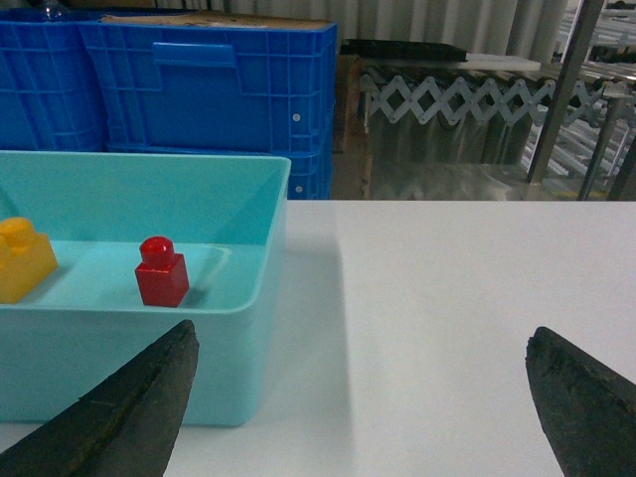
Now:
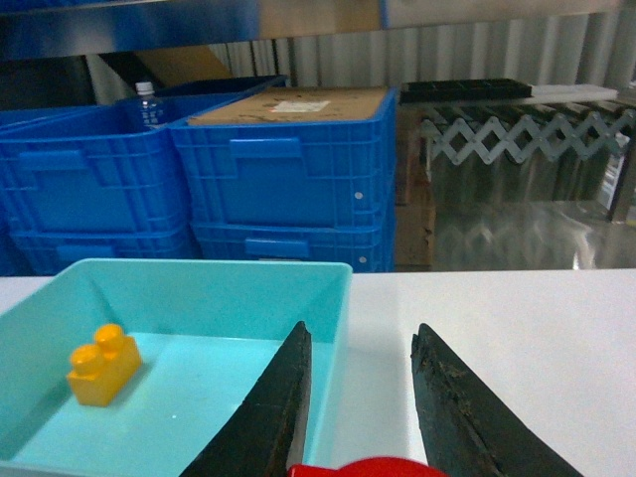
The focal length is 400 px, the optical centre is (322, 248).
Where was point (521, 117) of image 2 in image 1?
[455, 79]
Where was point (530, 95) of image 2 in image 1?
[464, 60]
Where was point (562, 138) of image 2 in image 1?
[491, 103]
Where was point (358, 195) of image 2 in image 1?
[296, 117]
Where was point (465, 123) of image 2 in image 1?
[403, 81]
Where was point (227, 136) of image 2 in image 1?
[149, 39]
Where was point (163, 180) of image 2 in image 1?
[71, 86]
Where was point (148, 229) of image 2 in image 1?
[53, 145]
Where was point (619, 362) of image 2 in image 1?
[542, 270]
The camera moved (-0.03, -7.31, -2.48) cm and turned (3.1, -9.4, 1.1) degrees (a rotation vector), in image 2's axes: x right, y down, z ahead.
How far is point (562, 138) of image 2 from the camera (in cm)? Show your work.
Same point in image 1: (491, 103)
Lens distortion: small
Without the rotation = (491, 103) rotated by (-3.1, 9.4, -1.1) degrees = (568, 111)
Parallax in y = 111 - 138 = -27 px
Pixels from centre = 111 - 248 = -137 px
Depth = (focal length · move down - pixels from centre · move ahead) / parallax = (400 · (-7.31) - (-137) · (-2.48)) / (-27) = (-2924 - 339.76) / (-27) = -3263.76 / (-27) = 120.9 cm
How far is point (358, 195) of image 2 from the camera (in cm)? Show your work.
Same point in image 1: (296, 117)
Lens distortion: small
Without the rotation = (296, 117) rotated by (-3.1, 9.4, -1.1) degrees = (359, 140)
Parallax in y = 140 - 195 = -55 px
Pixels from centre = 140 - 248 = -108 px
Depth = (focal length · move down - pixels from centre · move ahead) / parallax = (400 · (-7.31) - (-108) · (-2.48)) / (-55) = (-2924 - 267.84) / (-55) = -3191.84 / (-55) = 58.0 cm
